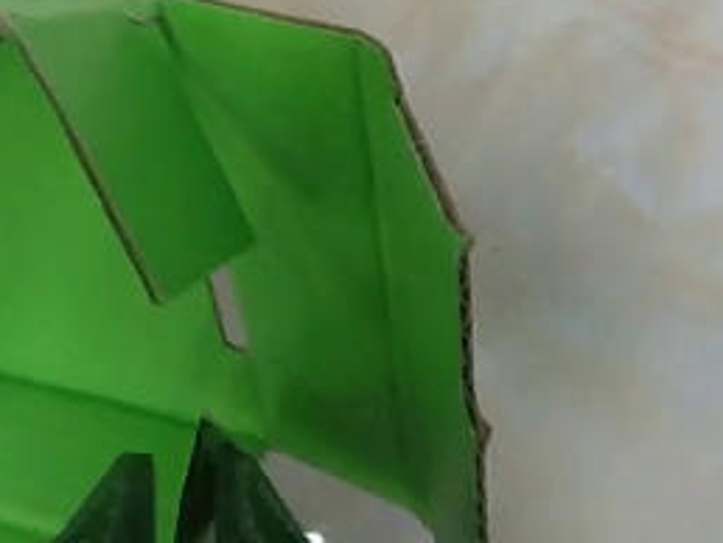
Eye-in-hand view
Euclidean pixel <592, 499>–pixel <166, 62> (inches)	4
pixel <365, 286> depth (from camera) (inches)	5
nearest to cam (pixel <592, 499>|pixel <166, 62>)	pixel <166, 62>
